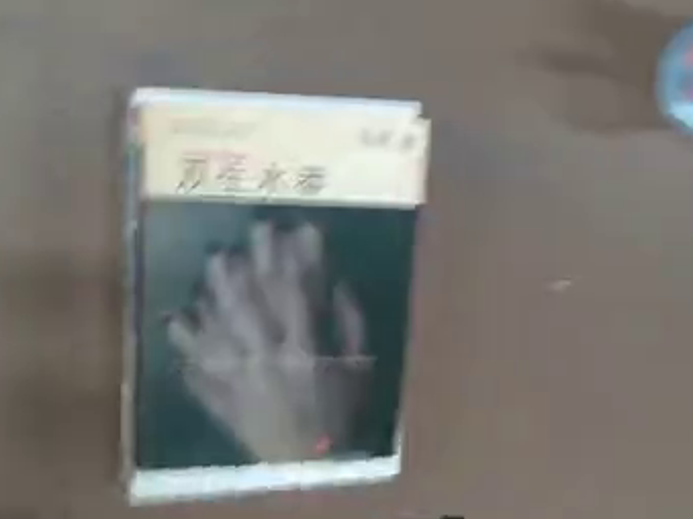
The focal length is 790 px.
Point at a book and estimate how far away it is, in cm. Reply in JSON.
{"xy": [270, 227], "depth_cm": 45.7}
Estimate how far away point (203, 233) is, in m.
0.449
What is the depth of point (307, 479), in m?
0.496
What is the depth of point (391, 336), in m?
0.490
